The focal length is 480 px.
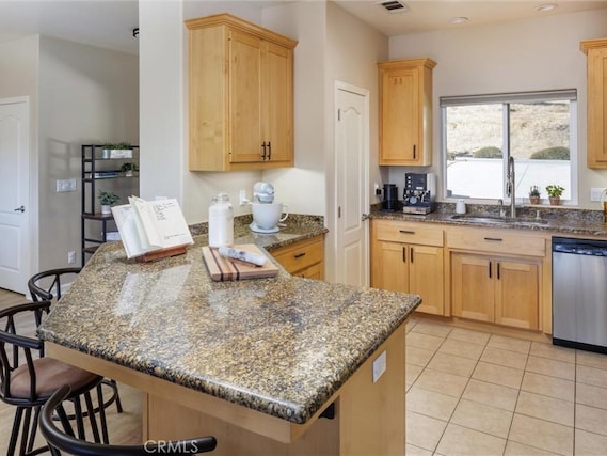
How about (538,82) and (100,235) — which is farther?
(100,235)

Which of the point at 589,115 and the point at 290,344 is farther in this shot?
the point at 589,115

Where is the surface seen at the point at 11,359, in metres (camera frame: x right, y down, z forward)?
(-2.07, 0.93, 3.37)

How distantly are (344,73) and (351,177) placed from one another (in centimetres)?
85

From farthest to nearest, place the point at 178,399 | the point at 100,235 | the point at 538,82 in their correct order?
1. the point at 100,235
2. the point at 538,82
3. the point at 178,399

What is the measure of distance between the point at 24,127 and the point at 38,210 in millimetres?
876

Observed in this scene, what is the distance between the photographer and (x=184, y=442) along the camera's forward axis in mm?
955

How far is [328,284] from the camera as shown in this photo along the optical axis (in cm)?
186

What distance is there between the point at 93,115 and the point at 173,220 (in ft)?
11.2

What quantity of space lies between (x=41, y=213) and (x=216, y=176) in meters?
2.44

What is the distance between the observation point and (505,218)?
162 inches

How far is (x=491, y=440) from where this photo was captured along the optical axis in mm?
2390

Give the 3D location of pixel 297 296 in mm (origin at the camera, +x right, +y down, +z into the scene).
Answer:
(-23, 240, 1672)

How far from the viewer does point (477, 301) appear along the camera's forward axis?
12.8 feet

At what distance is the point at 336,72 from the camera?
3.74 meters

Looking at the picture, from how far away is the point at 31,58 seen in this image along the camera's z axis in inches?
186

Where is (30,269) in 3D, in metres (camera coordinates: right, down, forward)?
(-2.82, 0.43, 4.90)

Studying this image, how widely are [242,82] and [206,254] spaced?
4.58ft

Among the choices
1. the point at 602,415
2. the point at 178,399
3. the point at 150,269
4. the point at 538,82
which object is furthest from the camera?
the point at 538,82

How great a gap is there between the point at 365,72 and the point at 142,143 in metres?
2.05

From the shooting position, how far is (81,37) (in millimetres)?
4774

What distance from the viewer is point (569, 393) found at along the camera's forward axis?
2869 millimetres

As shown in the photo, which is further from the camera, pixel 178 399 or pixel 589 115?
pixel 589 115
